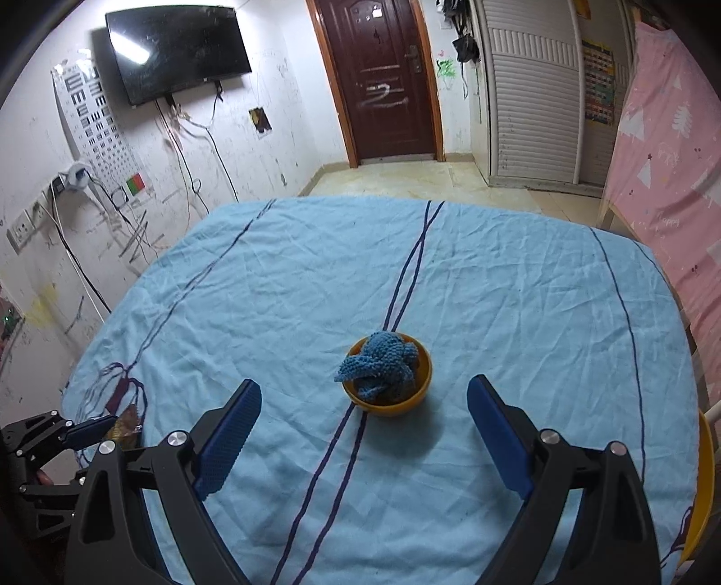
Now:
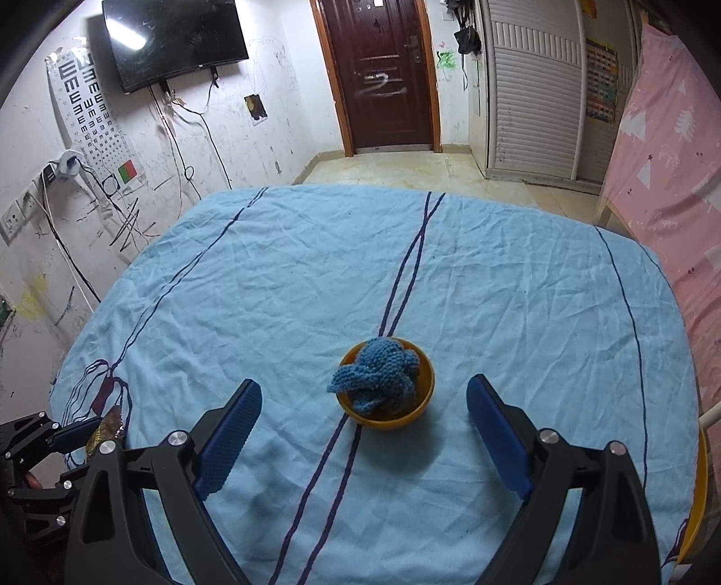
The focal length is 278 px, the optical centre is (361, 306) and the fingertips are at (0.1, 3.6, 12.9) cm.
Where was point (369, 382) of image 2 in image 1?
[372, 370]
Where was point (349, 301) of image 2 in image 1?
[354, 303]
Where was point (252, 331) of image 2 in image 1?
[264, 332]
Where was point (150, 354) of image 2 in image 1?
[165, 355]
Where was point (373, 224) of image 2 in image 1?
[376, 232]
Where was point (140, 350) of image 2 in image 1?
[155, 352]
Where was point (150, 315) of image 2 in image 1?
[165, 320]
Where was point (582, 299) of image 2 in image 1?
[575, 295]
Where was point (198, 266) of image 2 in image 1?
[211, 274]
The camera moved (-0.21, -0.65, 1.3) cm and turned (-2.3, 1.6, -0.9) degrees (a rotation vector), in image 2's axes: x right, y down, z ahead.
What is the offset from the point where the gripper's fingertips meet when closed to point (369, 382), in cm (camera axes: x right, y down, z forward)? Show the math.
In image 1: (372, 370)
Lens distortion: small
With the camera's turn undone = (372, 370) rotated by (2.3, -1.6, 0.9) degrees = (363, 358)
Disparity in y = 358 - 382 = -24 px
Pixels from centre = 358 - 306 = 52 px
Depth = (focal length × move down - pixels from centre × move ahead) / disparity = (278 × (-0.65) - 52 × 1.3) / (-24) = (-180.7 - 67.6) / (-24) = -248.3 / (-24) = 10.3 cm
Right of the camera = (x - centre x) × depth / focal length = (369 - 361) × 10.3 / 278 = 0.3 cm
Down from the camera = (y - centre y) × depth / focal length = (382 - 306) × 10.3 / 278 = 2.8 cm
From the fingertips = (right, down, depth) - fingertips = (0.3, 2.8, 10.3) - (0.1, 3.6, 12.9) = (0.2, -0.8, -2.6) cm
Between the fingers? maybe
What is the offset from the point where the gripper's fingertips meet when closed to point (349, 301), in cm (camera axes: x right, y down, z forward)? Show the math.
In image 1: (354, 303)
Lens distortion: small
With the camera's turn undone = (354, 303) rotated by (2.3, -1.6, 0.9) degrees = (346, 292)
Disparity in y = 292 - 301 = -9 px, too small to triangulate
Depth by eye ≈ 17.2 cm
Right of the camera = (x - centre x) × depth / focal length = (349 - 361) × 17.2 / 278 = -0.7 cm
Down from the camera = (y - centre y) × depth / focal length = (301 - 306) × 17.2 / 278 = -0.3 cm
From the fingertips = (right, down, depth) - fingertips = (-0.7, -0.3, 17.2) - (0.1, 3.6, 12.9) = (-0.8, -3.9, 4.3) cm
Between the fingers? no
